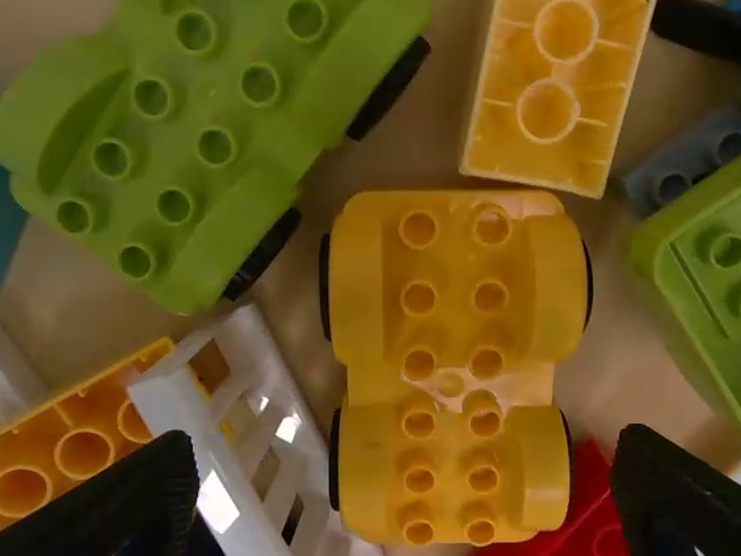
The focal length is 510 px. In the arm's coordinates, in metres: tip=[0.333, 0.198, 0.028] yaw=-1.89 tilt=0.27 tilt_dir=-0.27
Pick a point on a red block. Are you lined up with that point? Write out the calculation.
Red block: pixel (577, 535)
Where the gripper would land: (407, 391)
Error right in the image: about 0.047 m
Error up in the image: about -0.046 m
Image right, in the arm's axes = (cos(yaw), sin(yaw)) = (cos(-1.89), sin(-1.89)) = (-0.314, -0.949)
Image up, in the arm's axes = (-sin(yaw), cos(yaw)) = (0.949, -0.314)
Move = error right * image right + error up * image up = 0.047 * (-0.314, -0.949) + (-0.046) * (0.949, -0.314) = (-0.058, -0.030) m
New position = tip + move = (0.333, 0.198) + (-0.058, -0.030) = (0.275, 0.168) m
Length of the move = sqrt((-0.058)^2 + (-0.030)^2) = 0.065 m
Lined up (within 0.02 m)? 0.065 >= 0.02, so no
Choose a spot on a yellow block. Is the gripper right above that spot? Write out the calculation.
Yellow block: pixel (563, 70)
Where the gripper would land: (407, 391)
Error right in the image: about 0.034 m
Error up in the image: about 0.075 m
Image right, in the arm's axes = (cos(yaw), sin(yaw)) = (cos(-1.89), sin(-1.89)) = (-0.314, -0.949)
Image up, in the arm's axes = (-sin(yaw), cos(yaw)) = (0.949, -0.314)
Move = error right * image right + error up * image up = 0.034 * (-0.314, -0.949) + 0.075 * (0.949, -0.314) = (0.060, -0.056) m
New position = tip + move = (0.333, 0.198) + (0.060, -0.056) = (0.393, 0.142) m
Length of the move = sqrt(0.060^2 + (-0.056)^2) = 0.082 m
Lined up (within 0.02 m)? 0.082 >= 0.02, so no
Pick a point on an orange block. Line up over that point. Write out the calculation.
Orange block: pixel (71, 456)
Where the gripper would land: (407, 391)
Error right in the image: about -0.083 m
Error up in the image: about -0.017 m
Image right, in the arm's axes = (cos(yaw), sin(yaw)) = (cos(-1.89), sin(-1.89)) = (-0.314, -0.949)
Image up, in the arm's axes = (-sin(yaw), cos(yaw)) = (0.949, -0.314)
Move = error right * image right + error up * image up = -0.083 * (-0.314, -0.949) + (-0.017) * (0.949, -0.314) = (0.010, 0.084) m
New position = tip + move = (0.333, 0.198) + (0.010, 0.084) = (0.343, 0.282) m
Length of the move = sqrt(0.010^2 + 0.084^2) = 0.085 m
Lined up to begin with (within 0.02 m)? 0.085 >= 0.02, so no
